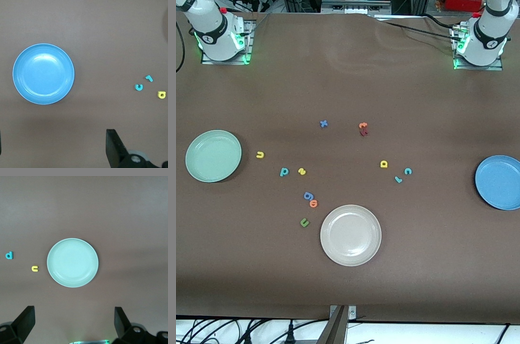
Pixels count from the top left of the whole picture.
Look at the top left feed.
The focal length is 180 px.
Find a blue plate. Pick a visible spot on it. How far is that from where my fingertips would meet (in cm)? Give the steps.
Where the fingertips would meet: at (53, 133), depth ≈ 16.4 cm
Blue plate: at (43, 74), depth ≈ 59.4 cm
Forward = object depth - fingertip depth = 59.4 - 16.4 = 43.0 cm
Right of the fingertips ≈ -6.2 cm
Down from the fingertips ≈ -3.3 cm
Distance = √(forward² + right² + down²) = √(43.0² + (-6.2)² + (-3.3)²) = 43.6 cm
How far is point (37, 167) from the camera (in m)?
0.613
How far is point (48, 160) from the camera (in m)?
0.614
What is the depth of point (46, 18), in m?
0.594
